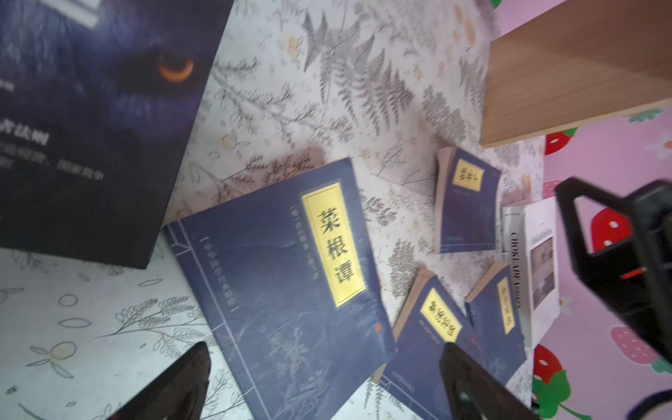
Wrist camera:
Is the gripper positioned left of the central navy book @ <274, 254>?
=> No.
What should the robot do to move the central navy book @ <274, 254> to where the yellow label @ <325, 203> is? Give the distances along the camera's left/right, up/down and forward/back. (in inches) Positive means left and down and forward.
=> (-1.4, -1.4, 0.5)
